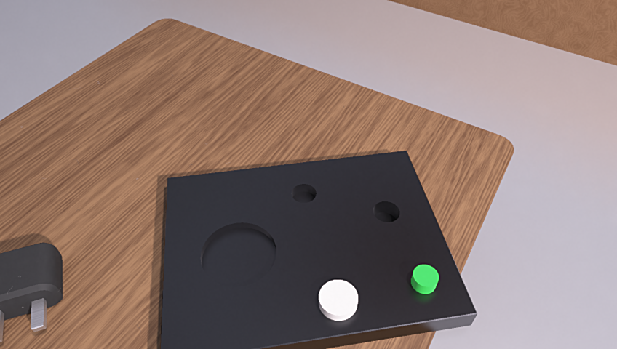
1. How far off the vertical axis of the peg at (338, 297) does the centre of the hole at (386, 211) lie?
~0.07 meters
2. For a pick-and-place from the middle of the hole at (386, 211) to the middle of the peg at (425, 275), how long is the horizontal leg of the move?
~0.05 meters
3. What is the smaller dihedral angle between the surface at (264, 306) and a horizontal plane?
~0 degrees
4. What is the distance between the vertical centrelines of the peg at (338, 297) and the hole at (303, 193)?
~0.08 meters
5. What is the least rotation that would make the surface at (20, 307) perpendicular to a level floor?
~0 degrees
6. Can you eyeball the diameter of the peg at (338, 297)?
~0.02 meters
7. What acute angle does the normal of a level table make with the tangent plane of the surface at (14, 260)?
~90 degrees
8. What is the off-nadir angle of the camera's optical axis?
~42 degrees
